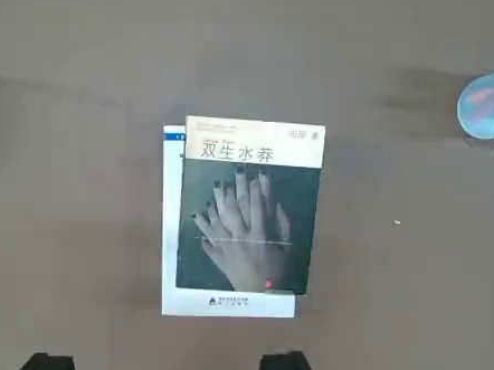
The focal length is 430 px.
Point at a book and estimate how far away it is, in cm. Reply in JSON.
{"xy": [250, 174], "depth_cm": 52.2}
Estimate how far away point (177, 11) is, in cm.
54.5
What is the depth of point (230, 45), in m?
0.552
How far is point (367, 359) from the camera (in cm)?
62.1
